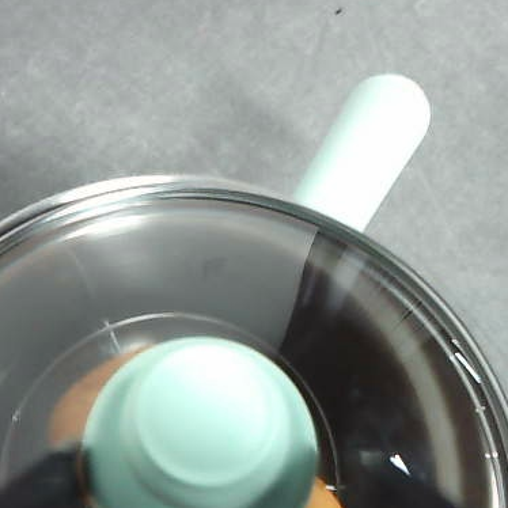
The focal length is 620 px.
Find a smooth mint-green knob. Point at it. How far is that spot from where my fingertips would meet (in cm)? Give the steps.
Where the fingertips would meet: pixel (221, 458), depth ≈ 12.3 cm
Smooth mint-green knob: pixel (201, 446), depth ≈ 10.8 cm
Forward = object depth - fingertip depth = 10.8 - 12.3 = -1.5 cm
Right of the fingertips ≈ -0.4 cm
Down from the fingertips ≈ -0.6 cm
Distance = √(forward² + right² + down²) = √((-1.5)² + (-0.4)² + (-0.6)²) = 1.7 cm
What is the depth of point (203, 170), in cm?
34.4
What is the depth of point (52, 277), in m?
0.176
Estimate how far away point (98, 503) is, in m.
0.113
